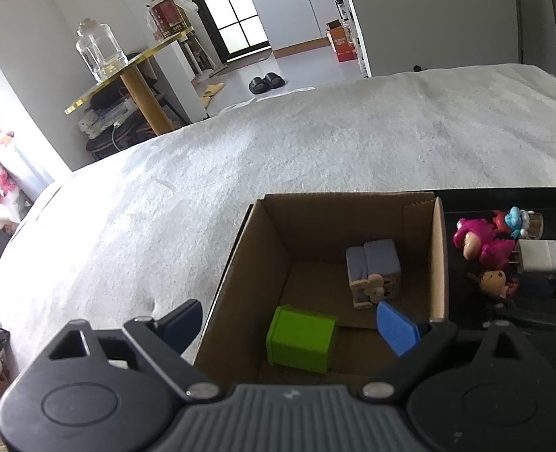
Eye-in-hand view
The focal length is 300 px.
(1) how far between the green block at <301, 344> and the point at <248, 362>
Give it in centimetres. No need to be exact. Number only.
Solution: 6
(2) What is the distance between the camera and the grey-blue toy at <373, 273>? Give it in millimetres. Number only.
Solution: 232
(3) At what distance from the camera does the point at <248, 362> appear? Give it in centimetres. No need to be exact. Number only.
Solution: 23
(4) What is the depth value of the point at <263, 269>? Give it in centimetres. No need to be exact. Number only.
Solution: 26
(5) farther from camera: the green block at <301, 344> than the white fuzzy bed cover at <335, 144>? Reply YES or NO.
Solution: NO.
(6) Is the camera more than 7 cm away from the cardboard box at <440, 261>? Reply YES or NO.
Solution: YES.
